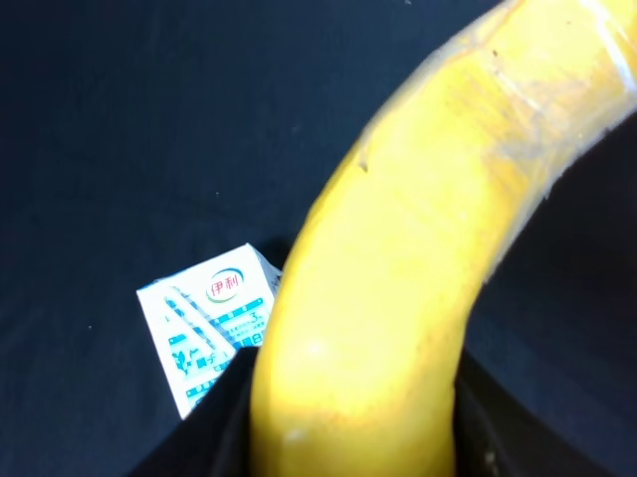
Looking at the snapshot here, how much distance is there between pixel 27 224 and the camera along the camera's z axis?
0.355m

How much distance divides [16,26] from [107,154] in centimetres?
11.4

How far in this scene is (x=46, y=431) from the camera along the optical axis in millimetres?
326

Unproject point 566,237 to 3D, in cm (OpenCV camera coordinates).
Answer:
(13.4, 0.1, 32.9)

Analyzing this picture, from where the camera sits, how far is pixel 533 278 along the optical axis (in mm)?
325

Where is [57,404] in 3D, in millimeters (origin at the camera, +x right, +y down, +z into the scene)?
(-140, 92, 329)

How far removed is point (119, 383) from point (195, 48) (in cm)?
20.3

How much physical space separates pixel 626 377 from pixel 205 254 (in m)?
0.230

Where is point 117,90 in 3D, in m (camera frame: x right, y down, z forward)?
(-0.121, -0.088, 0.370)

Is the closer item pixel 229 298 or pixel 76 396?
pixel 229 298

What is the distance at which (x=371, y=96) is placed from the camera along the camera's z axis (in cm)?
35.6

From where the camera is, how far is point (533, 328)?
319 mm

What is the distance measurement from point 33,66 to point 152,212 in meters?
0.127

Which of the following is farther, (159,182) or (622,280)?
(159,182)

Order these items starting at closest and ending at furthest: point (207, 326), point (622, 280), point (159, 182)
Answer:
point (207, 326) < point (622, 280) < point (159, 182)

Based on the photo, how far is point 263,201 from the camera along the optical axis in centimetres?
34.5

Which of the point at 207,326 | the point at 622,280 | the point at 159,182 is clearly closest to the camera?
the point at 207,326

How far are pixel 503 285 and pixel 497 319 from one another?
1.9 cm

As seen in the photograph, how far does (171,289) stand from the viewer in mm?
297

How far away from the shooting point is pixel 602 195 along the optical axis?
1.094 feet

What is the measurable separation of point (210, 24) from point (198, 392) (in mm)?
225

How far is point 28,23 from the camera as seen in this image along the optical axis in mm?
390
